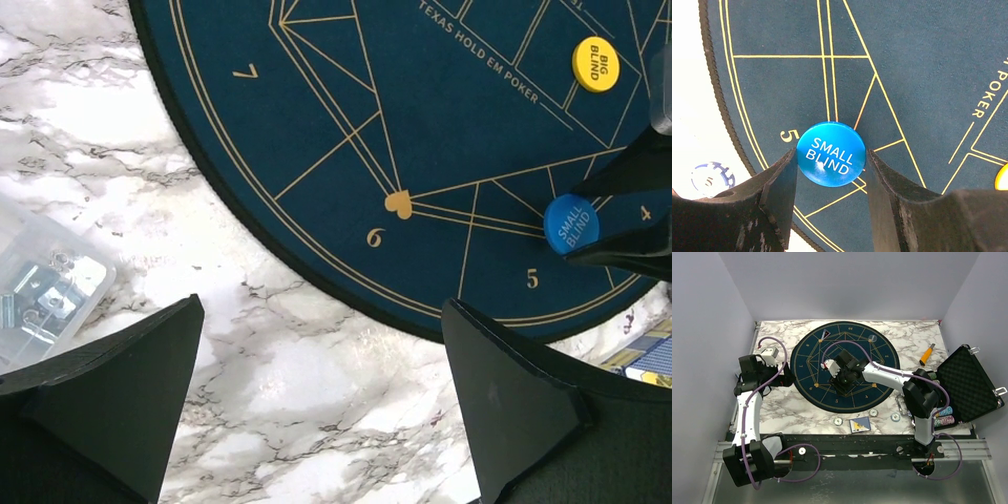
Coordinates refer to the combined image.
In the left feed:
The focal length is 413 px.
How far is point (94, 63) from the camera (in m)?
0.264
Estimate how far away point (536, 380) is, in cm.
8.0
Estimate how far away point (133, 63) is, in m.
0.271
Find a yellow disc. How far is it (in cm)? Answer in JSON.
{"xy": [595, 63], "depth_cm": 37.5}
